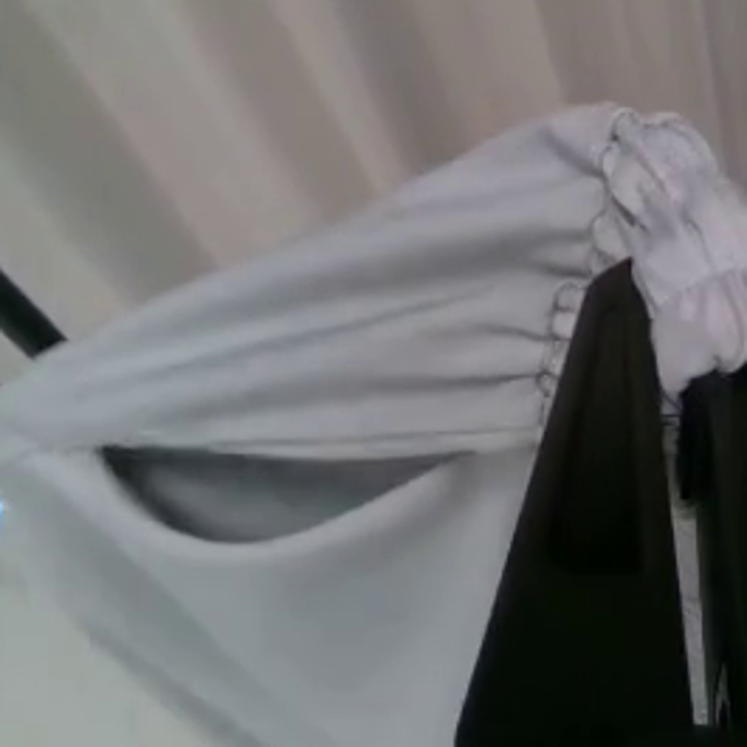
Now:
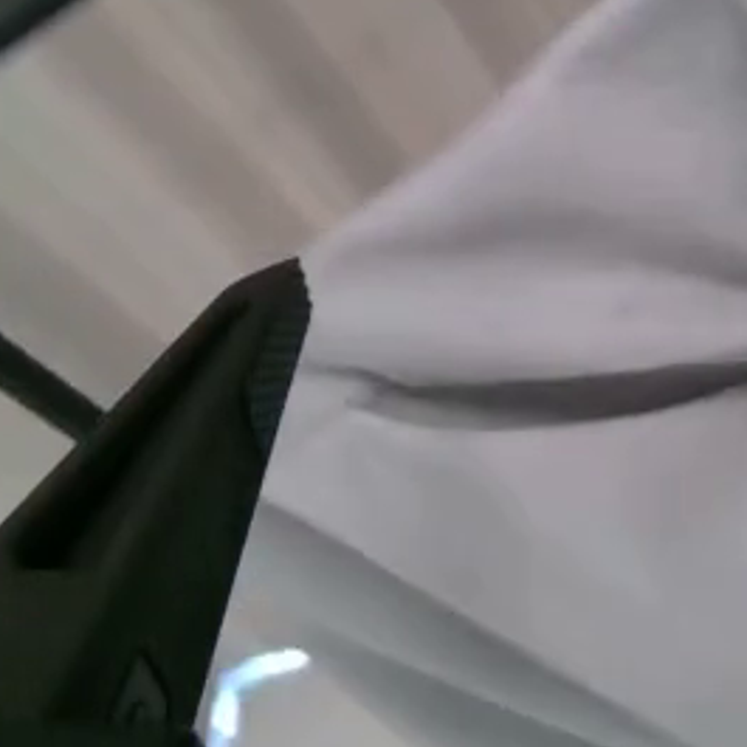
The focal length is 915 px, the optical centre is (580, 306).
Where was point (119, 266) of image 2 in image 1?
[84, 28]
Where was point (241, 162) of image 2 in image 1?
out of view
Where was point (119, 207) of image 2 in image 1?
out of view
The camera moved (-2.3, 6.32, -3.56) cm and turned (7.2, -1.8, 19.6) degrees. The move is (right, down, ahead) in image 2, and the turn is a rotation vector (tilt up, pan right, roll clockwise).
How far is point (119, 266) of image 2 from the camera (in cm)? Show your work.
Match in image 1: (84, 28)
Lens distortion: small
Corrected for the turn = (84, 28) rotated by (-7.2, 1.8, -19.6) degrees = (86, 320)
Disparity in y = 320 - 266 = 54 px
Pixels from centre = 320 - 306 = 14 px
Depth = (focal length * move down - pixels from centre * move ahead) / disparity = (915 * 6.32 - 14 * (-3.56)) / 54 = (5782.8 - (-49.84)) / 54 = 5832.64 / 54 = 108.0 cm
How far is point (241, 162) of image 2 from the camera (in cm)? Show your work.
Match in image 1: out of view, so can't triangulate
Estimated depth: about 107.8 cm
